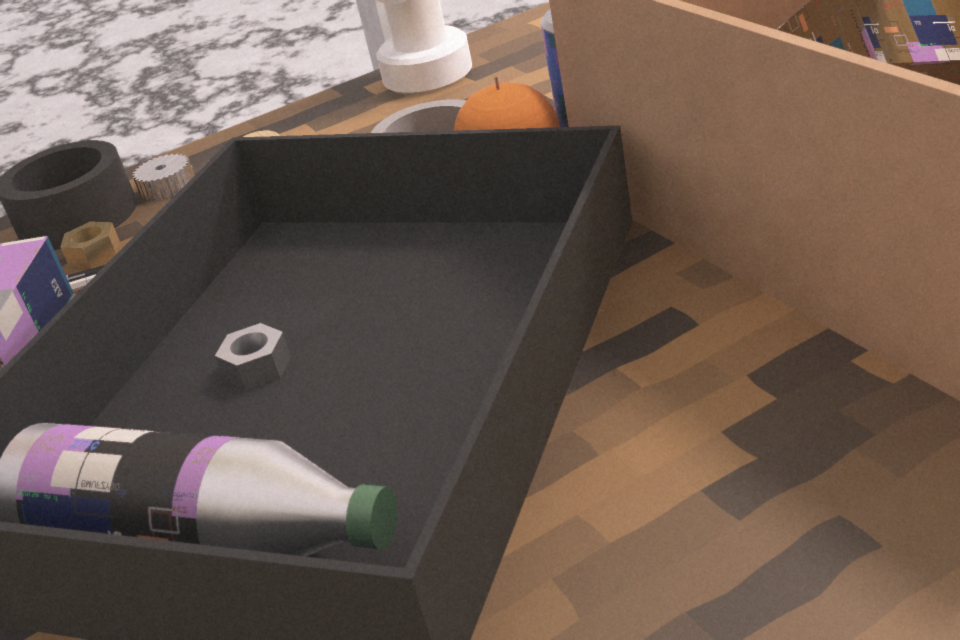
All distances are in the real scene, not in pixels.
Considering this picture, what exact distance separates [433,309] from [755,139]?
0.771 ft

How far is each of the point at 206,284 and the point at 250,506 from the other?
12.76 inches

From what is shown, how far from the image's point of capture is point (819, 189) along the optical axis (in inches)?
24.48

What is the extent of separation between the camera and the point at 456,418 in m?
0.66

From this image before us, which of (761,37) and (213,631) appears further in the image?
(761,37)

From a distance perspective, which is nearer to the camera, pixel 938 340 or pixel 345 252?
pixel 938 340

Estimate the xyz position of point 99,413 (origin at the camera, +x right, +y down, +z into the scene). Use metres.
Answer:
(-0.241, 0.059, 0.730)

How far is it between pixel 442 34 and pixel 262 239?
0.989 feet

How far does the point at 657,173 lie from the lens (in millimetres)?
756

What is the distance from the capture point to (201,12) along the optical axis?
12.904 feet

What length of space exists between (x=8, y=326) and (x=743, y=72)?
1.534ft

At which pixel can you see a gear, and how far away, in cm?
(163, 177), 97.2 cm

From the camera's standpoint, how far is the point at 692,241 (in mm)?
755

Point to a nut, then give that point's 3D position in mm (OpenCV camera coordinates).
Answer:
(90, 245), at (-302, -58, 891)

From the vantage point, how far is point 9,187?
94.2cm

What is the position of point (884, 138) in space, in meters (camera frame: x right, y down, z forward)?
(0.198, -0.089, 0.563)

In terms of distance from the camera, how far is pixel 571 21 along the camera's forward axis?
76.6 centimetres

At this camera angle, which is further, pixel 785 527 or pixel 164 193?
pixel 164 193

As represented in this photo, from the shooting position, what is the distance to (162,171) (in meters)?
0.98
